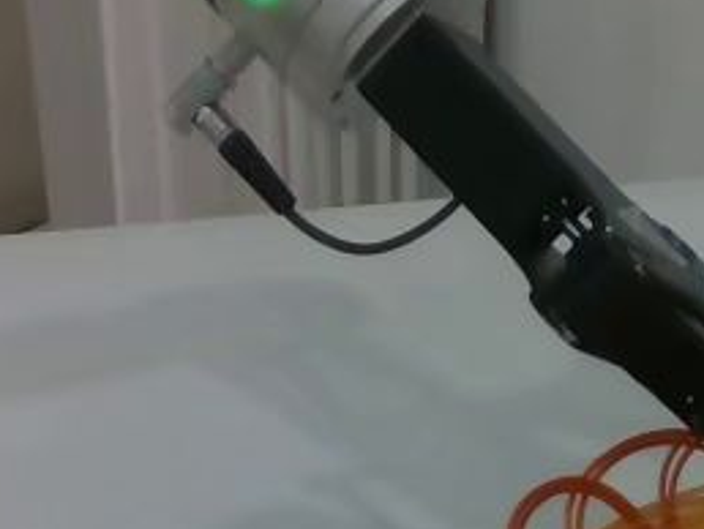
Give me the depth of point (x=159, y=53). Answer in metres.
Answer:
Roughly 1.660m
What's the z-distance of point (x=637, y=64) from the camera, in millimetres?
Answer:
Roughly 1310mm
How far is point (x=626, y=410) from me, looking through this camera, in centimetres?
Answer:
Roughly 59.6cm
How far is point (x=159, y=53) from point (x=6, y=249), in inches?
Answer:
Roughly 36.6in
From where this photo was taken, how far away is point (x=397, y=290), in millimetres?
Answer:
Roughly 702mm
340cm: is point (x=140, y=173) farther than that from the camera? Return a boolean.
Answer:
False
